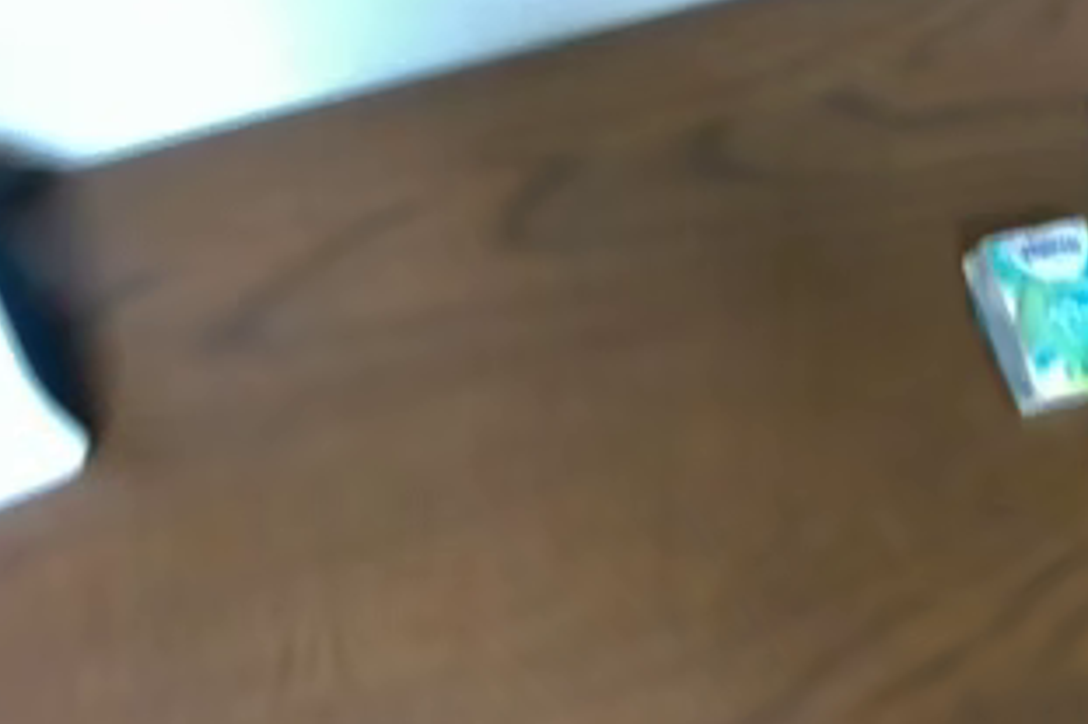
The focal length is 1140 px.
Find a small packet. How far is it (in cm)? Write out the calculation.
Position in the image: (1054, 327)
Edges: (1017, 229), (1085, 398)
Size in pixels = √((1085 − 1017)² + (398 − 229)²) = 182 px
Actual size ≈ 7.8 cm
Distance from the camera = focal length × actual size ÷ size in pixels = 1140 × 7.8 ÷ 182 = 48.9 cm
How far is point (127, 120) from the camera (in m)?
0.511
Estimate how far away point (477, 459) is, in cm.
48.9
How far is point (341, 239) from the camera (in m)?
0.521
